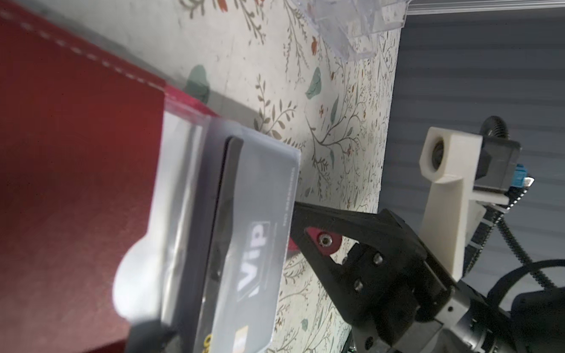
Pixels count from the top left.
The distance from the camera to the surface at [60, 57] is 63mm.
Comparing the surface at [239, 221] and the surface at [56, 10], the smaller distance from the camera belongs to the surface at [56, 10].
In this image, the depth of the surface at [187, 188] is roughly 98mm.
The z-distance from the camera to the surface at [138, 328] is 88mm.
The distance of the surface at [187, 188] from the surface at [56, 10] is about 52mm.
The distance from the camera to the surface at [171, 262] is 96mm.
